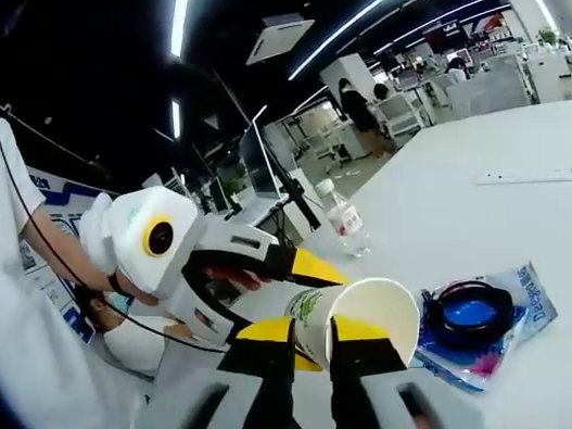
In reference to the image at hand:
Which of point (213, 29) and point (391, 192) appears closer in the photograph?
point (391, 192)

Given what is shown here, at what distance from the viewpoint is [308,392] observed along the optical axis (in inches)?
9.72

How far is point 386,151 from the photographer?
366.6 cm

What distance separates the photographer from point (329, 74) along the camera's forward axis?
4.777m

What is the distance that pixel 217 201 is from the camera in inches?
68.06

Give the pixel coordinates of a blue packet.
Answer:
(520, 302)

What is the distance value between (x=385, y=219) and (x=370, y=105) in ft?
11.085

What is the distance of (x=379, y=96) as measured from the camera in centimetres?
259.0

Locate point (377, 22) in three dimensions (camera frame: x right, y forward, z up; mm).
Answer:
(1940, 3527, 4412)

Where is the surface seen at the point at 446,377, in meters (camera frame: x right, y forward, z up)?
(0.165, 0.151, -0.177)

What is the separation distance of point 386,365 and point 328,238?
0.577 metres

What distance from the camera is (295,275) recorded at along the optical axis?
0.162m

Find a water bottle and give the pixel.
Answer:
(343, 218)

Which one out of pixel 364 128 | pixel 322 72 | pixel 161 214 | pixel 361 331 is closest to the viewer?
pixel 361 331

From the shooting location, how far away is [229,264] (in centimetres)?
18.0

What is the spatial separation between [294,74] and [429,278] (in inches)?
218.78

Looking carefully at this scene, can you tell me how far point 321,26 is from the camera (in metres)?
3.304

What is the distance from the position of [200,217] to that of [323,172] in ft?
15.659

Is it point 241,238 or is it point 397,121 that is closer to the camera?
point 241,238
